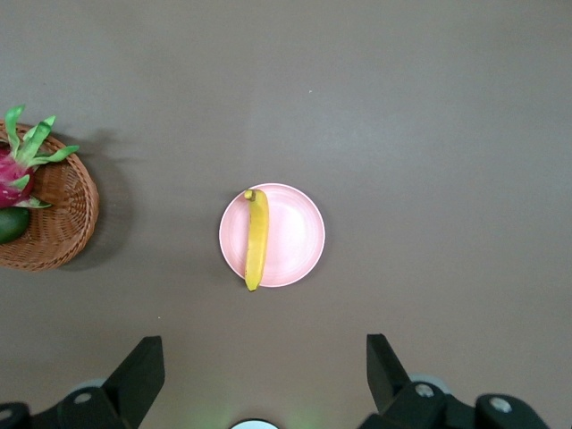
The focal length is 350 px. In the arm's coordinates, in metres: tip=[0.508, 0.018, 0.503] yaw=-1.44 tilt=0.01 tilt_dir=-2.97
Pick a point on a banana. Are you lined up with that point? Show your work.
Banana: at (255, 196)
Going straight down, the gripper lands at: (279, 215)
Error right in the picture ≈ -0.041 m
Error up in the picture ≈ 0.040 m
Picture right, in the arm's axes = (cos(yaw), sin(yaw)) = (cos(-1.44), sin(-1.44)) = (0.130, -0.991)
Picture up, in the arm's axes = (-sin(yaw), cos(yaw)) = (0.991, 0.130)
Move = error right · picture right + error up · picture up = -0.041 · (0.130, -0.991) + 0.040 · (0.991, 0.130) = (0.034, 0.046) m
Target = tip + move = (0.508, 0.018) + (0.034, 0.046) = (0.542, 0.064) m
Distance to move = √(0.034² + 0.046²) = 0.057 m
Lined up (within 0.02 m)? 0.057 ≥ 0.02, so no
